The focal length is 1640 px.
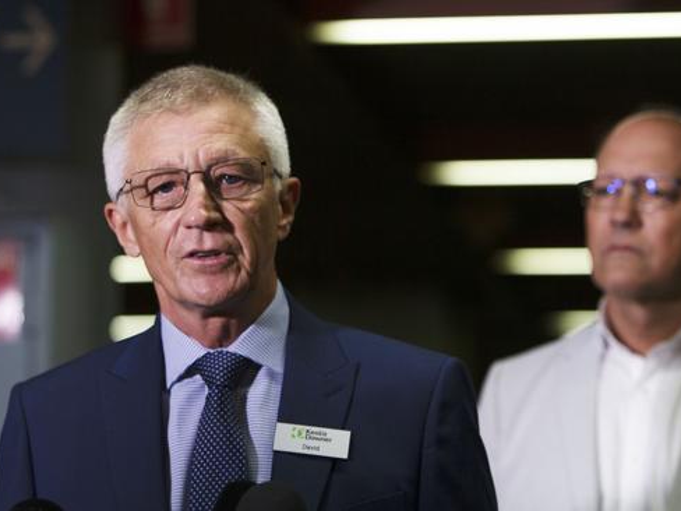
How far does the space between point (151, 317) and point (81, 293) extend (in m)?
4.01

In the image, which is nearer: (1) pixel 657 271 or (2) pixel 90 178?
(1) pixel 657 271

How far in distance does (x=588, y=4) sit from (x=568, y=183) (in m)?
3.63

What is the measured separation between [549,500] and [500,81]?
578 centimetres

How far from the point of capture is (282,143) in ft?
7.07

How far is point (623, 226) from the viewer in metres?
3.07

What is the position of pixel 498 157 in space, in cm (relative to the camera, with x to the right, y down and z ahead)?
(96, -60, 996)

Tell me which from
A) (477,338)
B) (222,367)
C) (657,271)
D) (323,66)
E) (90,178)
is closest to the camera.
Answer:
(222,367)

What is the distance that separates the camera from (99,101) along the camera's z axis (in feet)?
19.3

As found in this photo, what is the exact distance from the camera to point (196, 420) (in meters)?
2.06

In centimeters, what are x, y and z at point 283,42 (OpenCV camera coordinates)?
(-23, -88, 676)

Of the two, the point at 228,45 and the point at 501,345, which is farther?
the point at 501,345

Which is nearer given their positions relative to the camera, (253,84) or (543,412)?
(253,84)

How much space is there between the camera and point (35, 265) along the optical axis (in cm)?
586

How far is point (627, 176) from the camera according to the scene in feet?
10.2

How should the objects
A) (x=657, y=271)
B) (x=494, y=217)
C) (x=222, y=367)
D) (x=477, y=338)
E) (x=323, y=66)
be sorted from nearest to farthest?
(x=222, y=367) → (x=657, y=271) → (x=323, y=66) → (x=494, y=217) → (x=477, y=338)

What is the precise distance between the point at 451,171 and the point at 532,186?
0.82m

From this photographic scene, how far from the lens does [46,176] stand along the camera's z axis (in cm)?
589

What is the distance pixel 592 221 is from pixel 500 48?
187 inches

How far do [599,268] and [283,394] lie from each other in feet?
3.88

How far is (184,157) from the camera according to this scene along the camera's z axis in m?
2.03

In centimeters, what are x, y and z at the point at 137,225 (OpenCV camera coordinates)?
(-26, -4, 211)

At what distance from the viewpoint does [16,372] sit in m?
5.86
